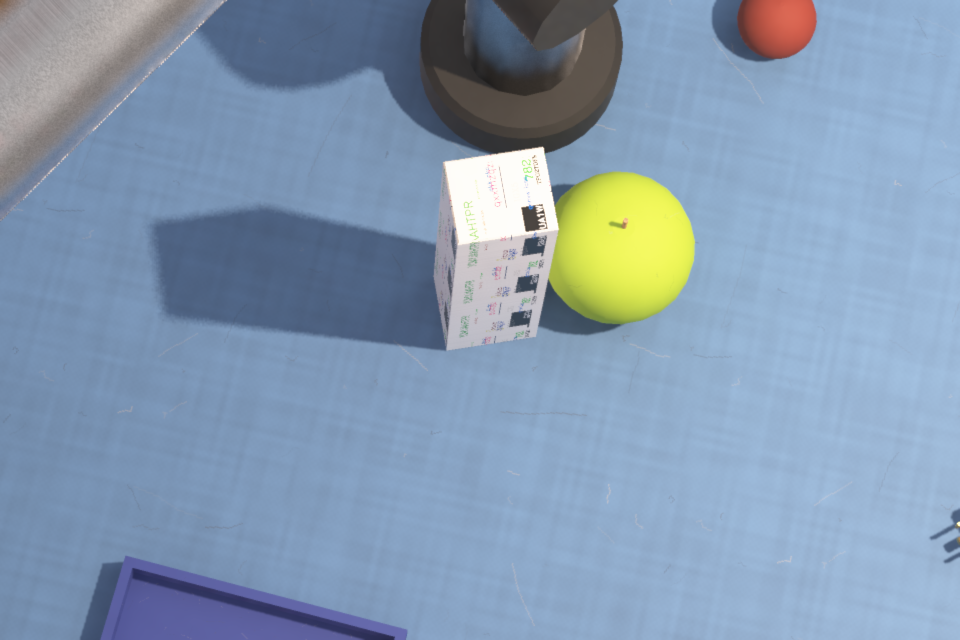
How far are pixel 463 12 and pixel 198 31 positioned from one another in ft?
0.451

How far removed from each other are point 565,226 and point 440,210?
0.084m

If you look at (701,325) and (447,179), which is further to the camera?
(701,325)

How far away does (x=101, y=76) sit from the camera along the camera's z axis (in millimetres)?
993

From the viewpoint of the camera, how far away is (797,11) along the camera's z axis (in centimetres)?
147.5

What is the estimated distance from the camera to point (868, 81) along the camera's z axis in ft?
4.945

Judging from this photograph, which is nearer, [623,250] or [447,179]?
[447,179]

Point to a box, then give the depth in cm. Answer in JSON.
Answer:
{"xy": [493, 247], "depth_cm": 130.4}

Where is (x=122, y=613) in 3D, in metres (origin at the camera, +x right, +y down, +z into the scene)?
(-0.170, 0.140, 1.415)

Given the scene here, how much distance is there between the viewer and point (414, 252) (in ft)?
4.833

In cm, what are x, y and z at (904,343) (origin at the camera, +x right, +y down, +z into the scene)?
(21.0, 1.2, 147.0)

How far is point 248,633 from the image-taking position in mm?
1415

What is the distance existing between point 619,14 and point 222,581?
1.165 feet

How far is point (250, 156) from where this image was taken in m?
1.484

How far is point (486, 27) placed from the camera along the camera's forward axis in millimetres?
1396

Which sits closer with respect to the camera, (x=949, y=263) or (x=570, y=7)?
(x=570, y=7)

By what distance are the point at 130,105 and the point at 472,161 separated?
0.843ft

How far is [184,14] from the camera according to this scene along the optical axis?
996mm
